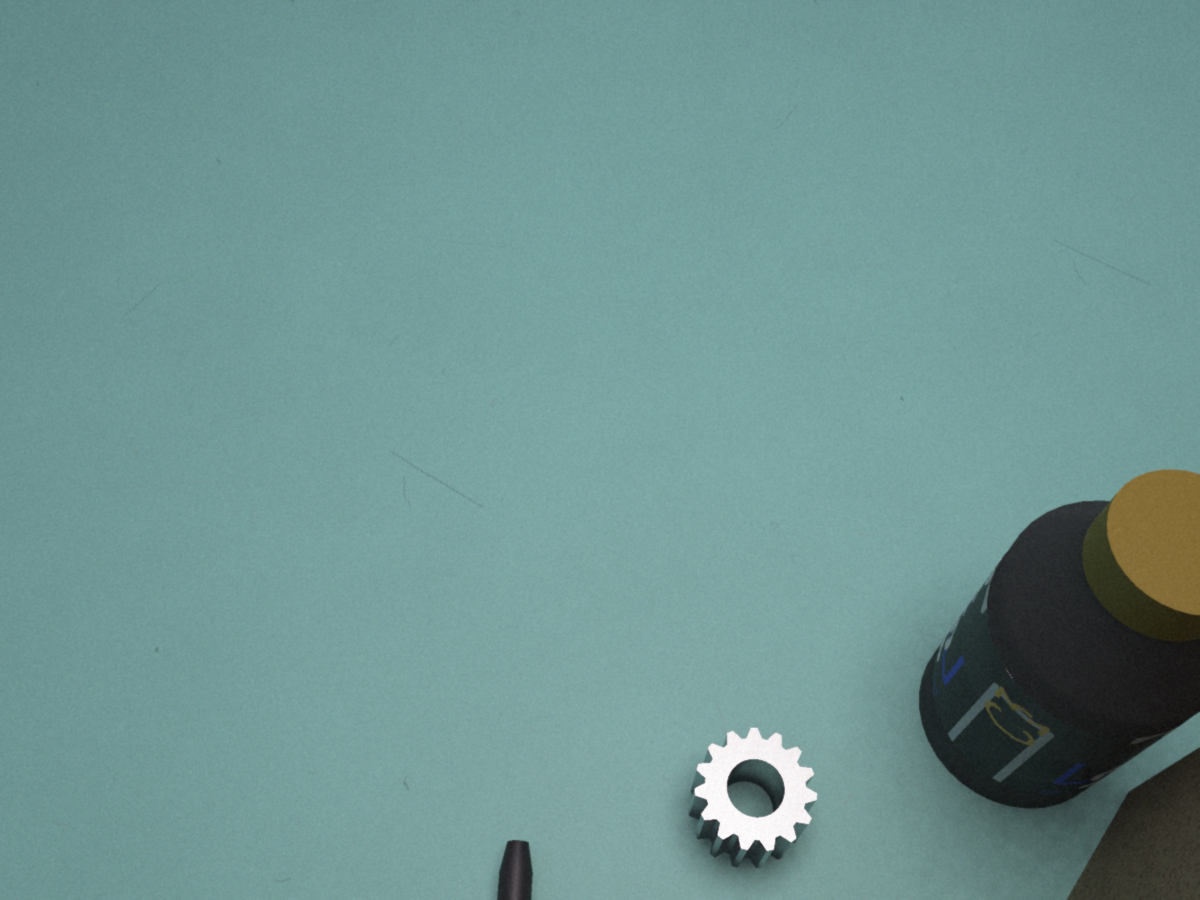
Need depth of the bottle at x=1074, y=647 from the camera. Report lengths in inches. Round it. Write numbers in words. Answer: Nine inches.
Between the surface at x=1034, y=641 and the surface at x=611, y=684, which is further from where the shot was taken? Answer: The surface at x=611, y=684.
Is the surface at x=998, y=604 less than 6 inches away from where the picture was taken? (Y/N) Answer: N.
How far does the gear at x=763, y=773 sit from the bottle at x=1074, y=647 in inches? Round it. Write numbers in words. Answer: Three inches.
